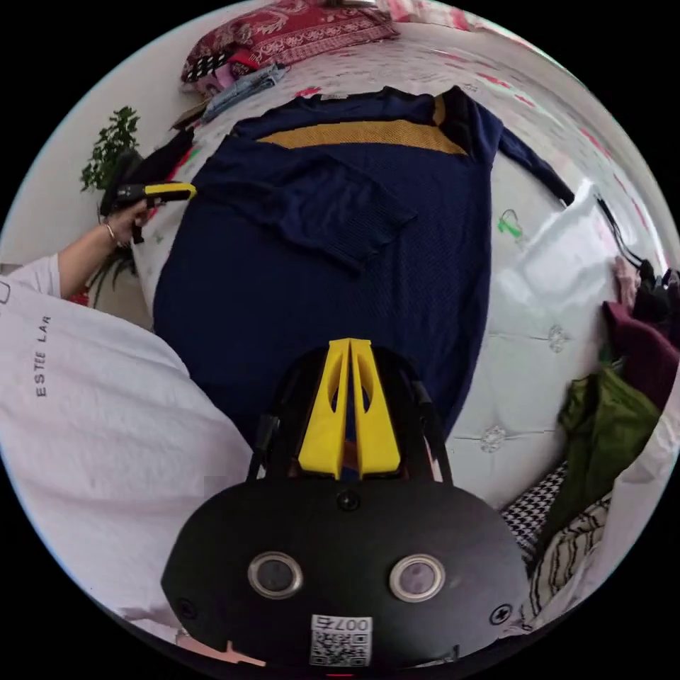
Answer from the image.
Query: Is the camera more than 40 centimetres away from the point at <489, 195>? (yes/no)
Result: no
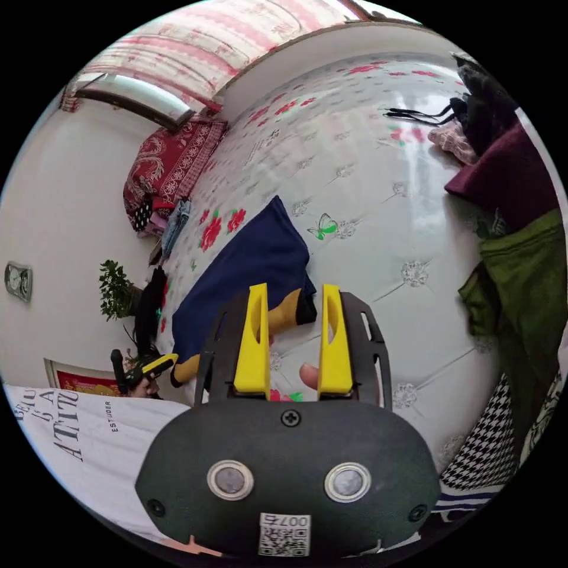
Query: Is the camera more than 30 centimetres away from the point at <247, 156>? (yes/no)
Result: yes
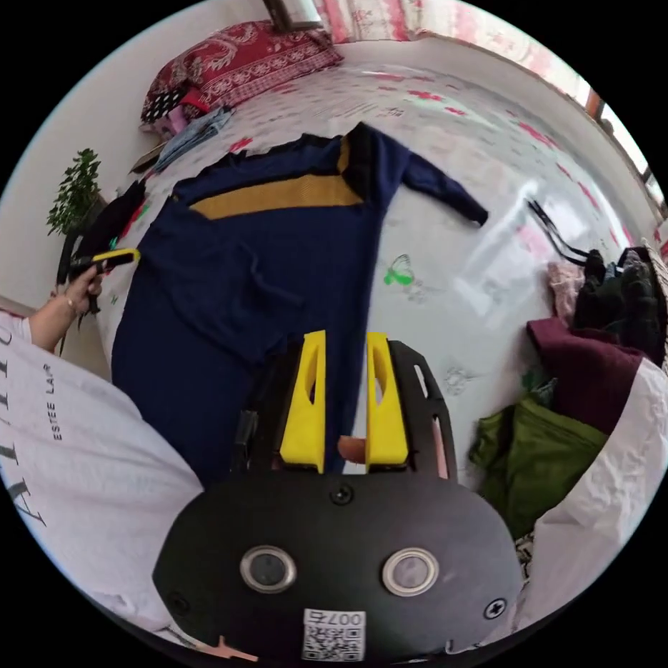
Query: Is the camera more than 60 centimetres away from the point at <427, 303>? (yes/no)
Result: no
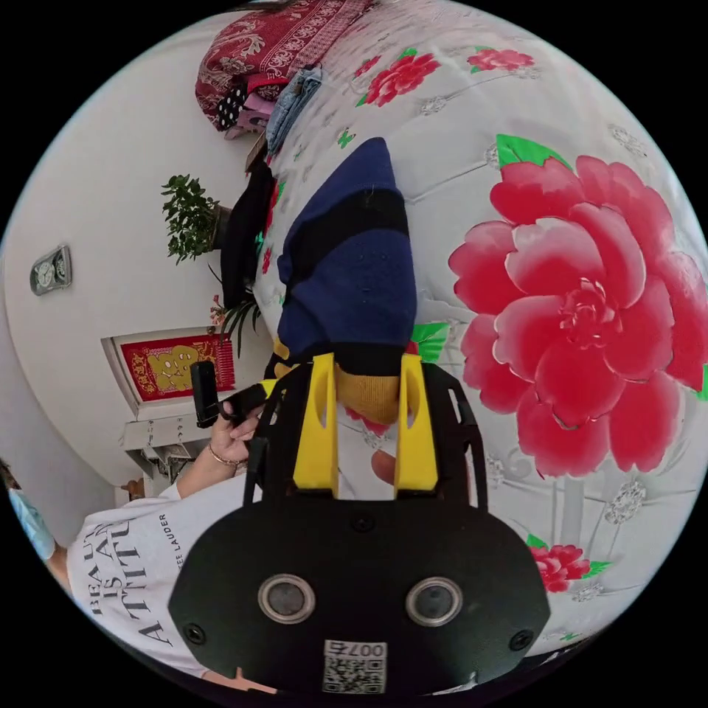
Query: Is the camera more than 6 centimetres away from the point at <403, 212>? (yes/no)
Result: yes
